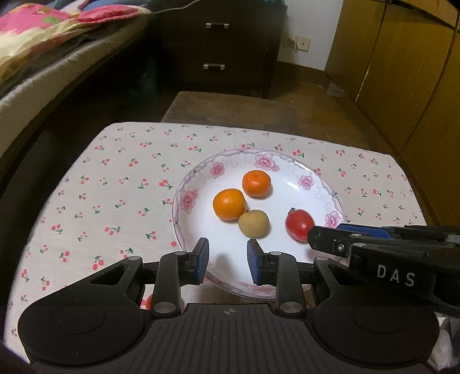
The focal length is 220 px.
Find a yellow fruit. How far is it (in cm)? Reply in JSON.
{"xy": [253, 222], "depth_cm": 21.5}
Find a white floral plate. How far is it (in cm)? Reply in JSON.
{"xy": [297, 188], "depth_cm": 27.0}
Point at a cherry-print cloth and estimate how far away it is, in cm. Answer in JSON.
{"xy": [107, 212], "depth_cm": 23.3}
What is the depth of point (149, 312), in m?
0.059
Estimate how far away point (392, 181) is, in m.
0.317
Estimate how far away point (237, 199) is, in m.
0.225
